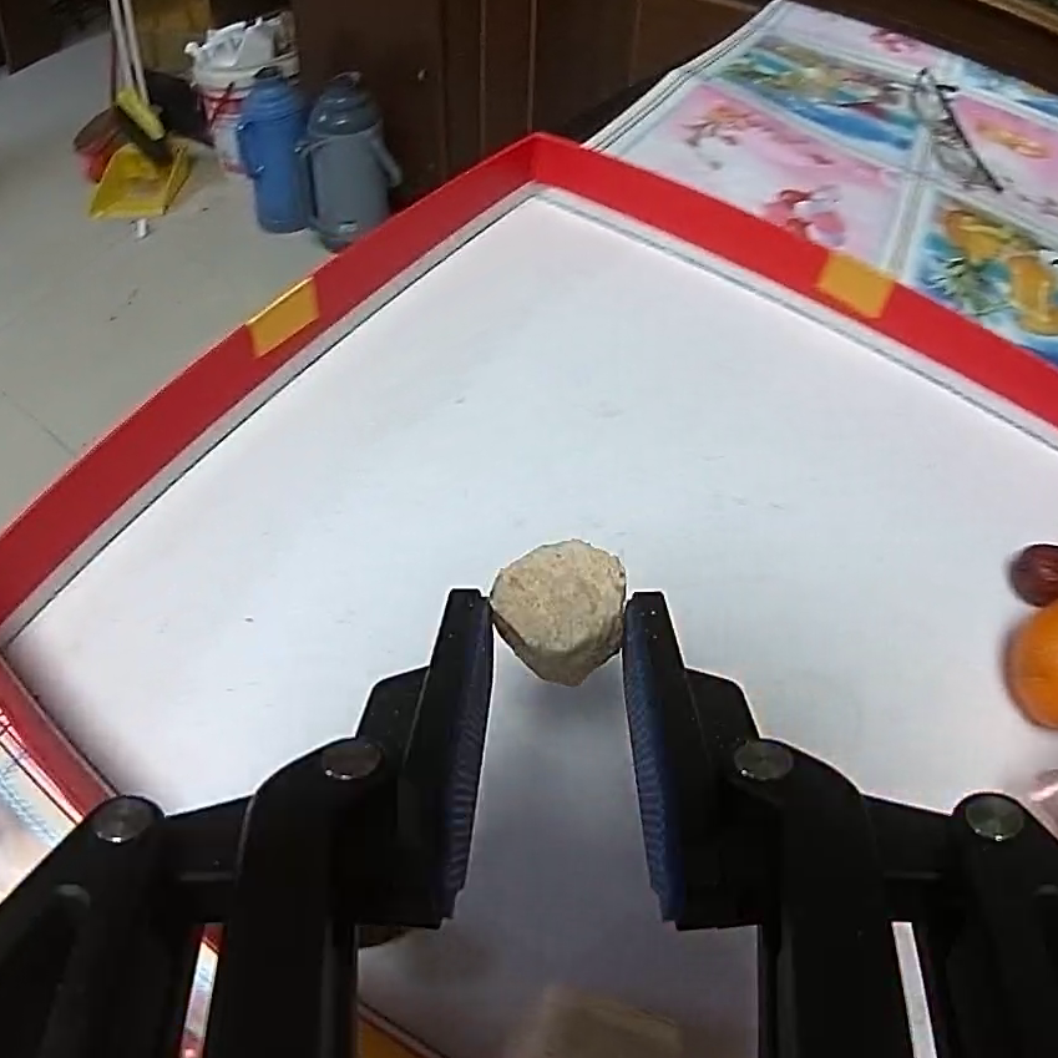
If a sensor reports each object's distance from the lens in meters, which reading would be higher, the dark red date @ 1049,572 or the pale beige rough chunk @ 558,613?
The dark red date

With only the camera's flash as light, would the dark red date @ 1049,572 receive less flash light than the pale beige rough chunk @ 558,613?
Yes

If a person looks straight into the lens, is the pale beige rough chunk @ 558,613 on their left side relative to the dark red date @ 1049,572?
No

